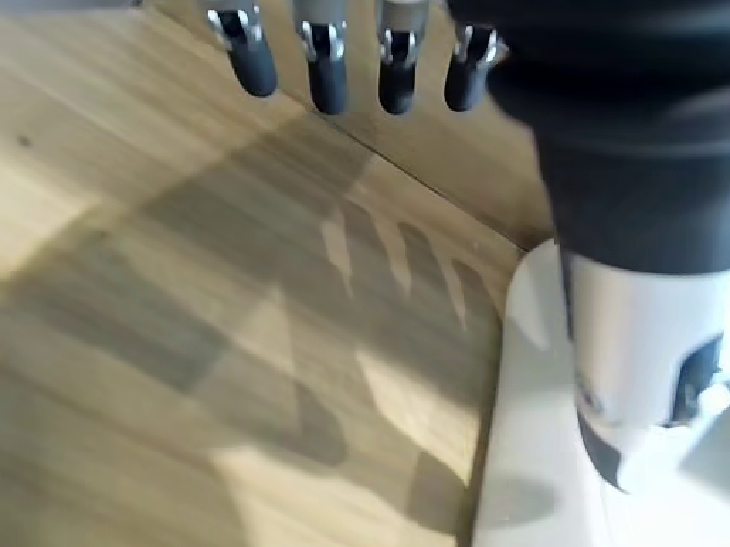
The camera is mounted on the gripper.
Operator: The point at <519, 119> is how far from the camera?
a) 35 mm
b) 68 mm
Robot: b
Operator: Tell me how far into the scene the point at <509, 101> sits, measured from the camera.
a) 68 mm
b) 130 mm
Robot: a
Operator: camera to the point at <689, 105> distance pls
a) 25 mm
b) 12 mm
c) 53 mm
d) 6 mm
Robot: c
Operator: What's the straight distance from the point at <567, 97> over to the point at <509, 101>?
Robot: 10 mm
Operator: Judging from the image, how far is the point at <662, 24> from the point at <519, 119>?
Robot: 22 mm
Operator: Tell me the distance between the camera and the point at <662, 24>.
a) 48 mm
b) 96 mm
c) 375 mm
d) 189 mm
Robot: a
